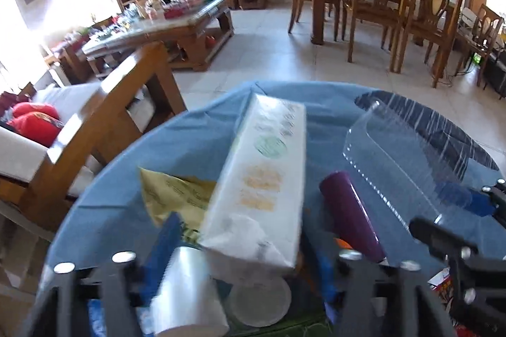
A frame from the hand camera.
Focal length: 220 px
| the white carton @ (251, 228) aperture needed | 4 centimeters. |
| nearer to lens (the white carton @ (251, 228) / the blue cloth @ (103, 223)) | The white carton. |
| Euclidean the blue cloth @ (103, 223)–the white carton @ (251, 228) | 15 centimeters. |
